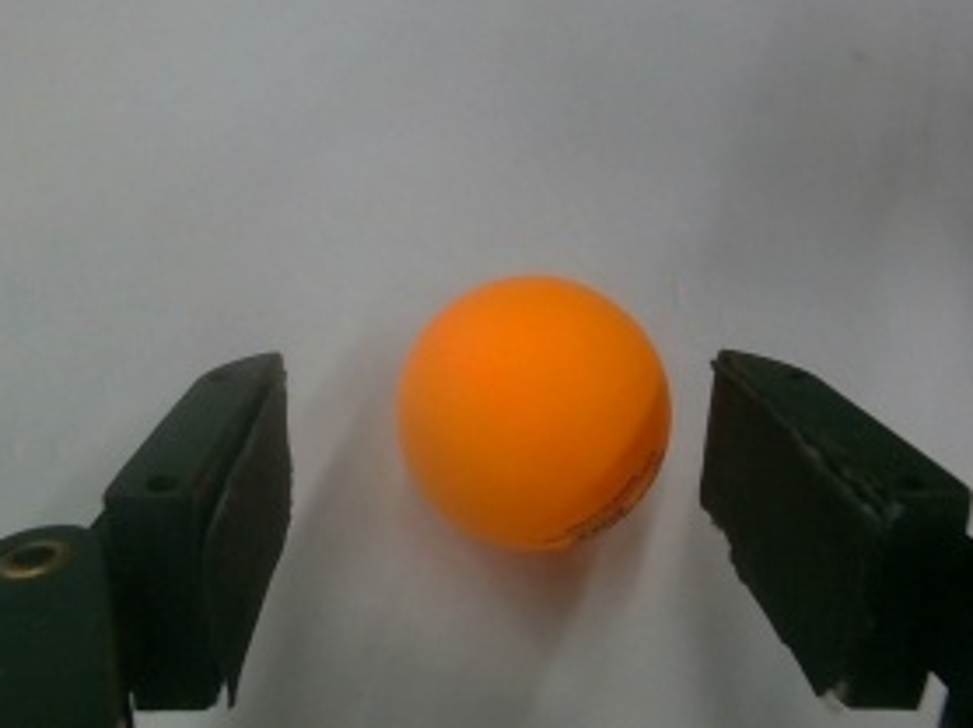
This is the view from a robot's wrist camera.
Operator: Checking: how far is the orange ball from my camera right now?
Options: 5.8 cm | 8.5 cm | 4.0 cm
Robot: 8.5 cm
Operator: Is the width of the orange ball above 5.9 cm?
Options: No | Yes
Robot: No
